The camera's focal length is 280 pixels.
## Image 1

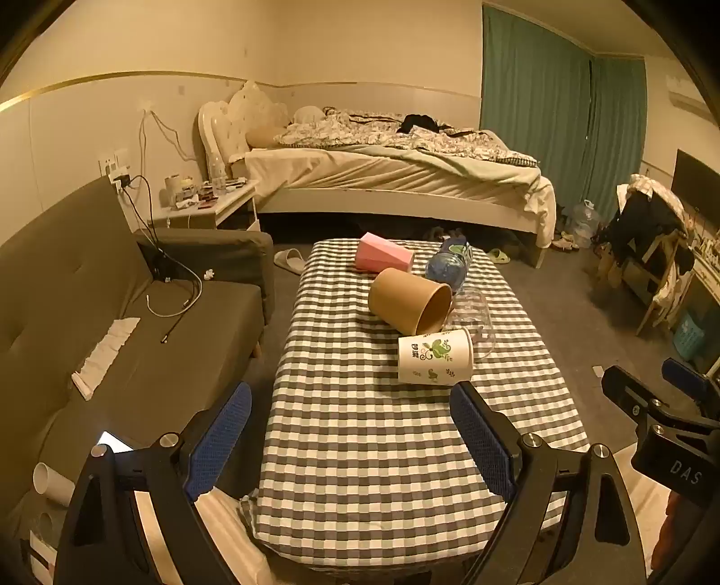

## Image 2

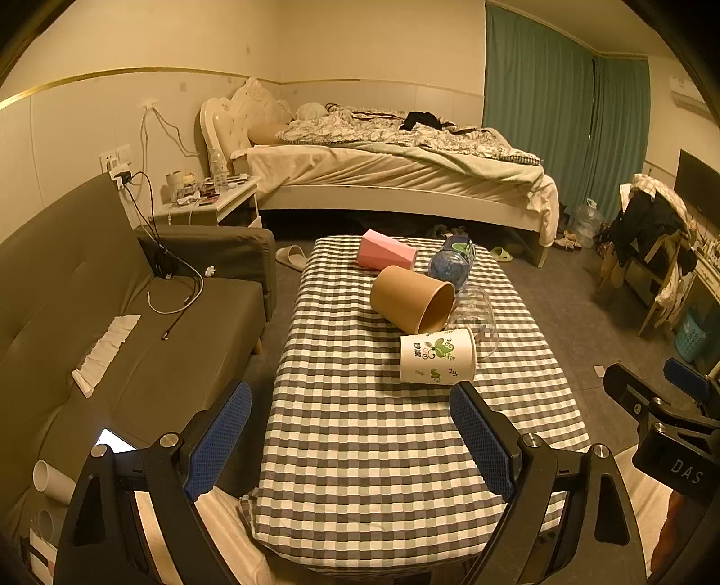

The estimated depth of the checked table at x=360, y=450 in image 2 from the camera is 25.1 cm.
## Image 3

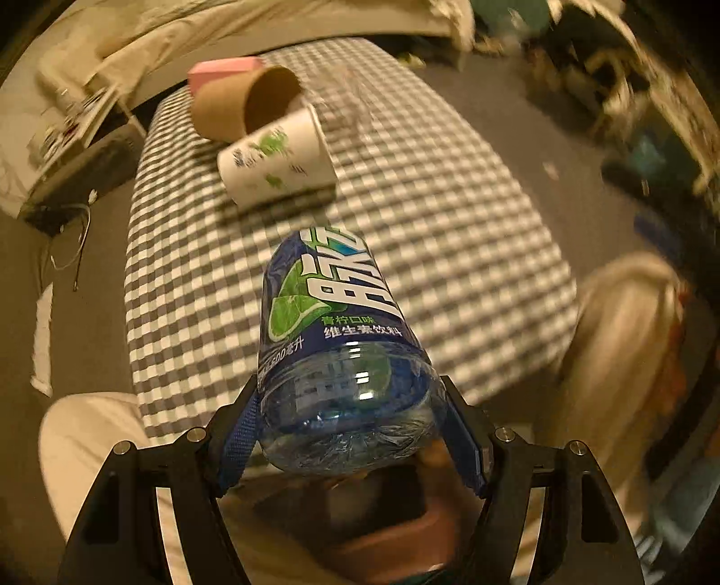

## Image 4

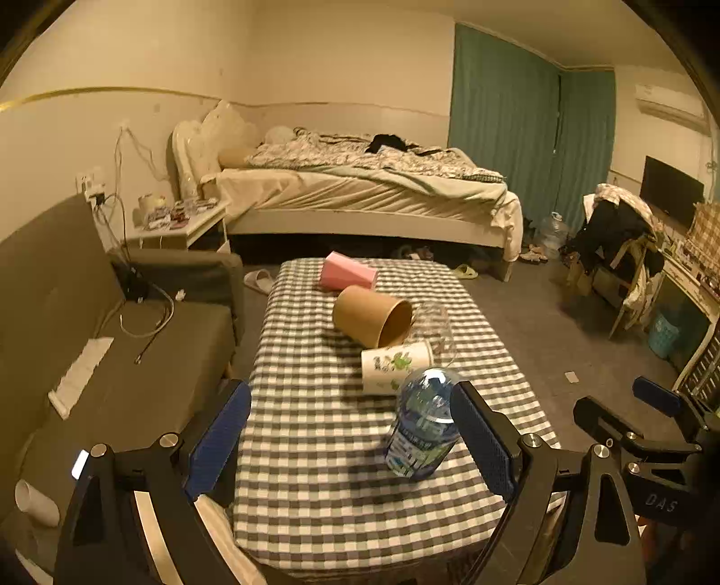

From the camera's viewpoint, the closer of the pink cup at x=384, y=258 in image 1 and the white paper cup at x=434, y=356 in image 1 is the white paper cup.
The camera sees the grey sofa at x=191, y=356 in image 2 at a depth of 59.1 cm.
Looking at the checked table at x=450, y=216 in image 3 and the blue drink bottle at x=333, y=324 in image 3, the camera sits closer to the blue drink bottle.
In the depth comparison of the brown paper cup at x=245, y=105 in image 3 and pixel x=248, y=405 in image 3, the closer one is pixel x=248, y=405 in image 3.
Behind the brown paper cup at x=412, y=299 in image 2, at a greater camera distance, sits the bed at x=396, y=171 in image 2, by 98.2 cm.
